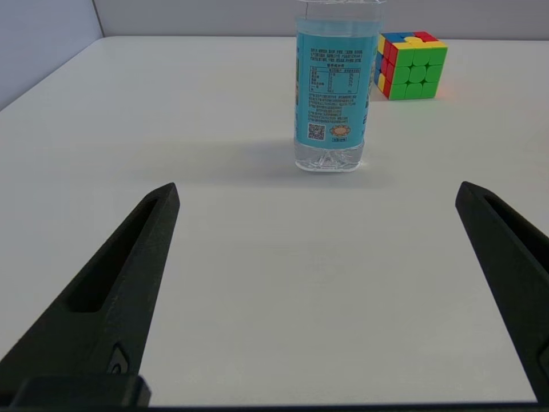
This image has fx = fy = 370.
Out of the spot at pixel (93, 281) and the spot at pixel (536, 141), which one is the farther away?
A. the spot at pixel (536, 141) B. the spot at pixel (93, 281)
A
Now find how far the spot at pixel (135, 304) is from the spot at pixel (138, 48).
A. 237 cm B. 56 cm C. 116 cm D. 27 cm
B
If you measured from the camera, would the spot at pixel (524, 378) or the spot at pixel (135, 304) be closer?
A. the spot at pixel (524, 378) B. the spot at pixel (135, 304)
B
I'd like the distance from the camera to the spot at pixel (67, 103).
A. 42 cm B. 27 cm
A
